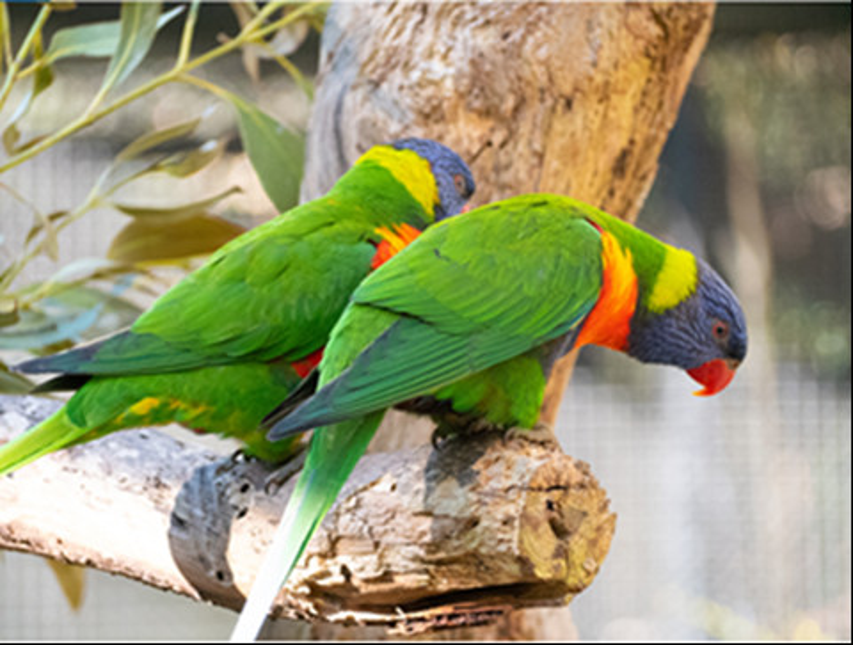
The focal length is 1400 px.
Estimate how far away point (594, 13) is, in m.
0.580
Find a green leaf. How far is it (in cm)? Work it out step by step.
Position in the image: (171, 238)
Endpoints: (107, 251), (244, 230)
Size in pixels = √((244 − 107)² + (251 − 230)²) = 139 px
Physical size ≈ 6.0 cm
Distance = focal length × physical size ÷ size in pixels = 1400 × 6.0 ÷ 139 = 60.4 cm
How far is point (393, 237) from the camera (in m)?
0.499
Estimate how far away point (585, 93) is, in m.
0.585
